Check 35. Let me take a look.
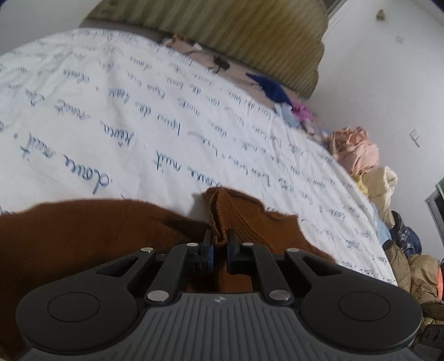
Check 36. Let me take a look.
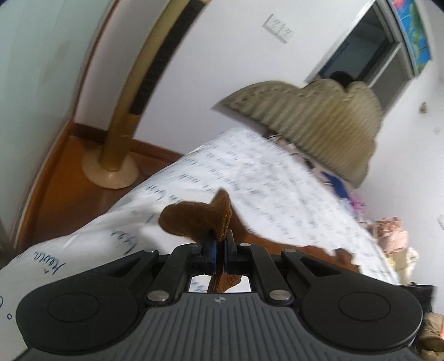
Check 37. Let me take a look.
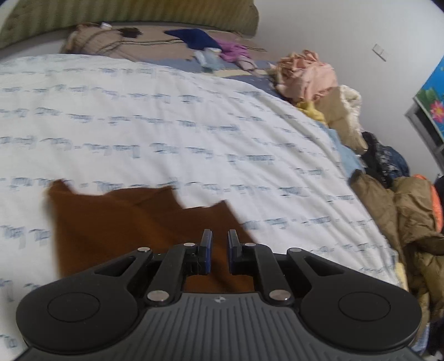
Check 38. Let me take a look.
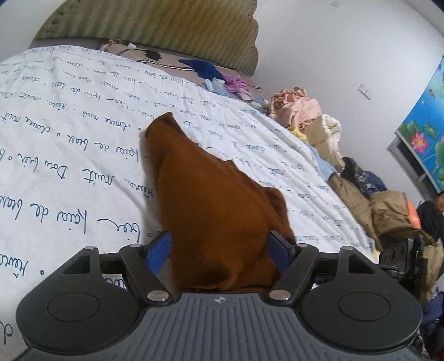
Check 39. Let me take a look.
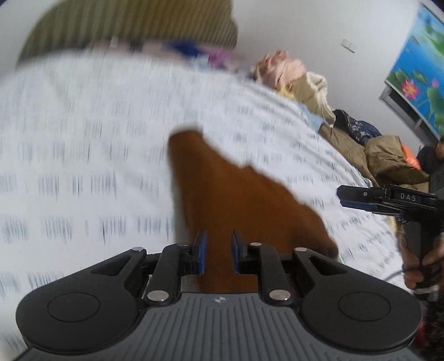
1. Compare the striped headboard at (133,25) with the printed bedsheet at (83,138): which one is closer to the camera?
The printed bedsheet.
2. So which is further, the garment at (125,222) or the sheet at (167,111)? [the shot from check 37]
I think the sheet.
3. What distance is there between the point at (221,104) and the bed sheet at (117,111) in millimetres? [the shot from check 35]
My estimate is 210 mm.
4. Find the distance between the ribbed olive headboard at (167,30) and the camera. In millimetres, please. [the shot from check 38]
Close to 963 mm.
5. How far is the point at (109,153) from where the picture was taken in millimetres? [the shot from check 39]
Roughly 277 mm from the viewpoint.
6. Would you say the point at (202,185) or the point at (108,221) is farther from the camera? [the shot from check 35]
My answer is the point at (202,185).
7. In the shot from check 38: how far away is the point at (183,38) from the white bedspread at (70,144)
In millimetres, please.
Best guess: 1271 mm.
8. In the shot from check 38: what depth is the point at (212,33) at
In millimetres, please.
That's 1226 mm.
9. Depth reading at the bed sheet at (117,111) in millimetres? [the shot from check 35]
210 mm from the camera.
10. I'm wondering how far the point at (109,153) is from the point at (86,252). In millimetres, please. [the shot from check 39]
Approximately 155 mm.
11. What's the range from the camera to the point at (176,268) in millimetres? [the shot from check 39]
The point at (176,268) sits about 76 mm away.
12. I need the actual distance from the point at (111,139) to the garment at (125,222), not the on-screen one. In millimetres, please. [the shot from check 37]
I get 130 mm.
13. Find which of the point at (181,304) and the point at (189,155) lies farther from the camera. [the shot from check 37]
The point at (189,155) is the more distant one.
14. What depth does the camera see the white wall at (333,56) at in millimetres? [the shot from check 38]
It's 1522 mm away.
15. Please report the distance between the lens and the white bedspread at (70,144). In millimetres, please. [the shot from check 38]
223 mm, roughly.
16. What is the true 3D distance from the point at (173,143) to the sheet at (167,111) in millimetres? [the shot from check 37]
My estimate is 74 mm.
